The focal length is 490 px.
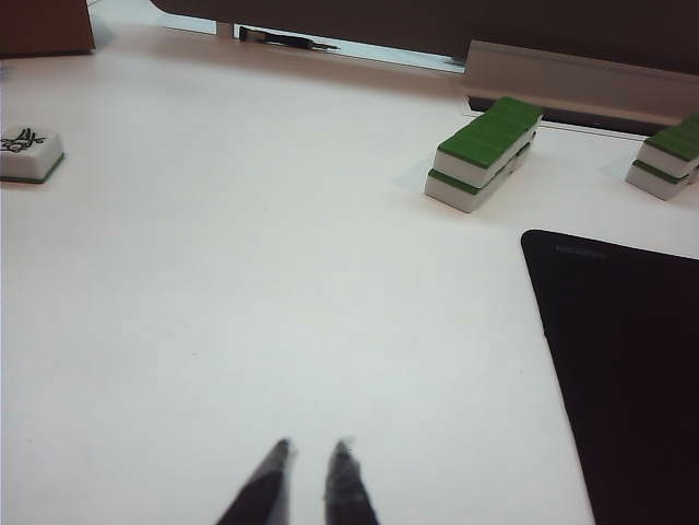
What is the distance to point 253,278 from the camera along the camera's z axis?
30.4 cm

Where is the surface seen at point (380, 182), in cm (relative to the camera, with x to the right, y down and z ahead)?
(1.9, -7.0, 42.2)

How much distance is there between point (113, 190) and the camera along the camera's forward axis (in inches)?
13.99

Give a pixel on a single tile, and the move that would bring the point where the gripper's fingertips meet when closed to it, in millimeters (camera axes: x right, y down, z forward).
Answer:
(30,153), offset (-212, -112, 240)

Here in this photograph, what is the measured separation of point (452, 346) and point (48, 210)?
27.4cm

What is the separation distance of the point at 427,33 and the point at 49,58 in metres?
0.441

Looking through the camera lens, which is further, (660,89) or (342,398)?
(660,89)

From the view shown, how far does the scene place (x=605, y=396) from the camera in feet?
0.872

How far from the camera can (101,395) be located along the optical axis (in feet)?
0.751

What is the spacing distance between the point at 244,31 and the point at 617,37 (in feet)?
1.593

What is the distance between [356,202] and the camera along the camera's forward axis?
1.278 feet

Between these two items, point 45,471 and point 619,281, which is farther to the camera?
point 619,281

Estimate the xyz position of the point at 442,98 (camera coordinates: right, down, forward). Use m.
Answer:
(0.102, -0.199, 0.600)

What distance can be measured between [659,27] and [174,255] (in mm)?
660

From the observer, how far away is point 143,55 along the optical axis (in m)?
0.574

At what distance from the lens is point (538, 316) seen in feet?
1.028

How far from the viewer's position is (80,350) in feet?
0.808

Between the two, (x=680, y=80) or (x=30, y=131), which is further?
(x=680, y=80)
